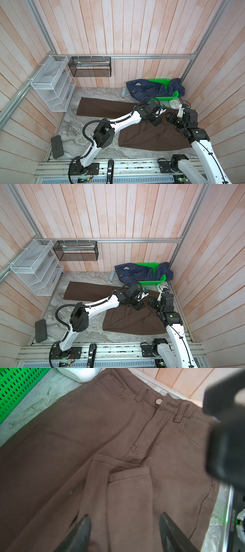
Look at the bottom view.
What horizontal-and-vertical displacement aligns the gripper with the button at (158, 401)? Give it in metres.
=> right by 0.091 m, up by 0.080 m
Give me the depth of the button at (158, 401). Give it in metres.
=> about 0.284 m
